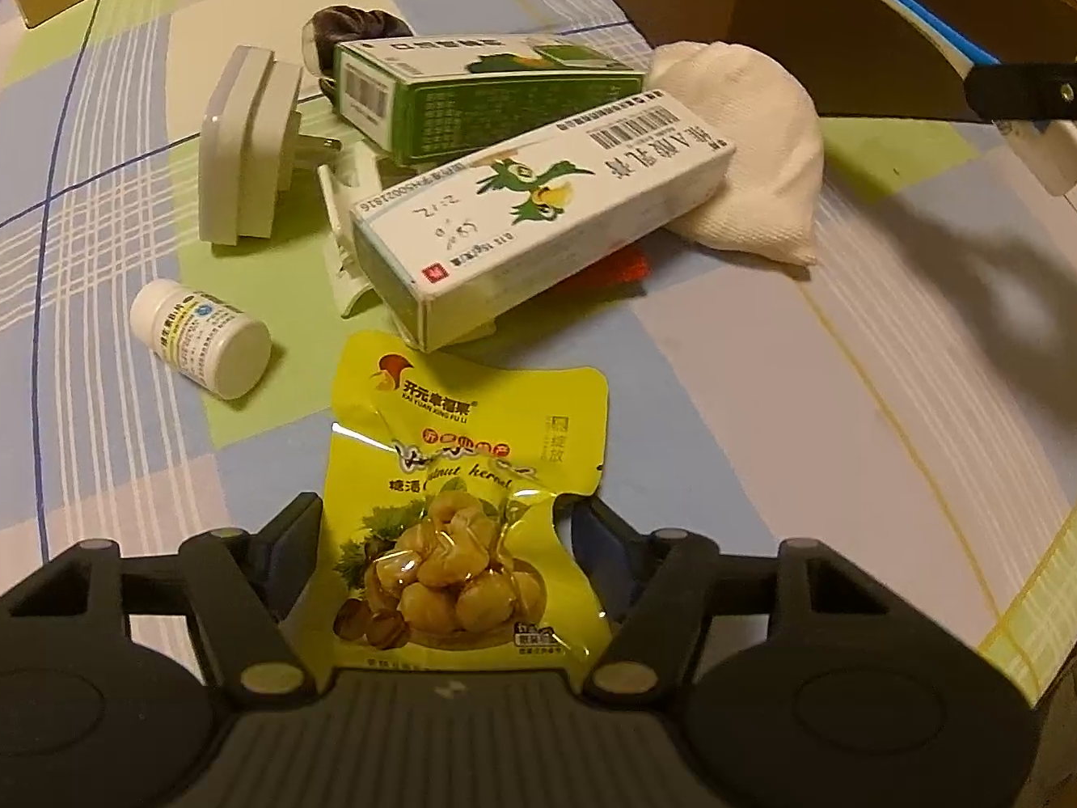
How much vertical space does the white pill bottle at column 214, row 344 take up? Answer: Its top is 2.8 centimeters up.
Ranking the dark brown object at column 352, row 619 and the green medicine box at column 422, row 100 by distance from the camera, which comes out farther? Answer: The green medicine box.
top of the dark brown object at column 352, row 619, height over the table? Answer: Its top is 2.4 centimeters up.
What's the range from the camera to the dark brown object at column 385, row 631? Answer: Depth: 13.3 centimeters.
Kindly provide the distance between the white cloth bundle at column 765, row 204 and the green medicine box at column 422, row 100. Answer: The distance is about 12.7 centimeters.
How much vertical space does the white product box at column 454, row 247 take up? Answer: Its top is 5.5 centimeters up.
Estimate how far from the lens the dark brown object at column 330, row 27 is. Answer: The camera is 23.8 centimeters from the dark brown object at column 330, row 27.
